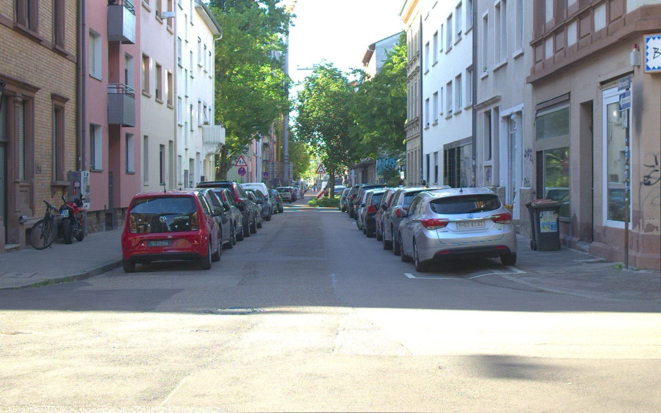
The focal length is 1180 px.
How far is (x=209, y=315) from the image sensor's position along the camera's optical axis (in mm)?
13813

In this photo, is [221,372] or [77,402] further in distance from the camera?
[221,372]

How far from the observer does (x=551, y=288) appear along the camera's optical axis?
58.8ft

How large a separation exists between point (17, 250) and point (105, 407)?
17155 mm

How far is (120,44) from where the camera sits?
38691 mm

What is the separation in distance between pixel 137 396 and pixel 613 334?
18.4 ft

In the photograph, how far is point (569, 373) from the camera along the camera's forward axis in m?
9.43

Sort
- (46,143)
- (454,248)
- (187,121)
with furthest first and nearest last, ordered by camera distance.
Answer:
1. (187,121)
2. (46,143)
3. (454,248)

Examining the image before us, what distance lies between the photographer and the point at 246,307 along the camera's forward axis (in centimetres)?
1464

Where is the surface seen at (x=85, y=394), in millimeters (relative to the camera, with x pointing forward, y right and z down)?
(8549, -1757, 1387)

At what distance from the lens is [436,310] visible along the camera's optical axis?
14445 mm

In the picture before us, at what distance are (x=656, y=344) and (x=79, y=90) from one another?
2264 centimetres

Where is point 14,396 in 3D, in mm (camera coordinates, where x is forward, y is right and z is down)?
(8508, -2259, 1391)

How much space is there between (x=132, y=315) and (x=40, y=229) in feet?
44.3

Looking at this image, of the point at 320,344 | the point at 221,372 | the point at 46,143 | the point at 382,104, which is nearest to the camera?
the point at 221,372

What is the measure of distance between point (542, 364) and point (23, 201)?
58.4ft

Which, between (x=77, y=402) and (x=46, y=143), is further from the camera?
(x=46, y=143)

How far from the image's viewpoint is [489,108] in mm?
39226

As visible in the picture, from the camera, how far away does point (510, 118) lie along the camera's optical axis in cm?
3467

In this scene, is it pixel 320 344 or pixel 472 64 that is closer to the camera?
pixel 320 344

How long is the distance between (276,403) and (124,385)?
4.58ft

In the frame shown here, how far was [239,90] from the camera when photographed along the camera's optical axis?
262 feet

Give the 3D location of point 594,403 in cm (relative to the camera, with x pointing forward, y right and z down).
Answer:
(821, 185, 139)
